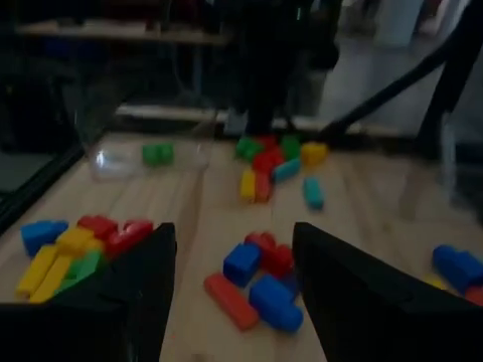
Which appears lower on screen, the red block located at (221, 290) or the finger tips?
The red block located at (221, 290).
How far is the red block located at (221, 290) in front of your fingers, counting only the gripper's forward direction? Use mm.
Approximately 219mm.
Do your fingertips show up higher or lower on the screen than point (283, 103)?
Lower.
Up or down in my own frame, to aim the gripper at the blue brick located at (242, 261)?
Down.
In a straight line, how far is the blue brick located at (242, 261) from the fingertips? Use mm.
Approximately 296mm.
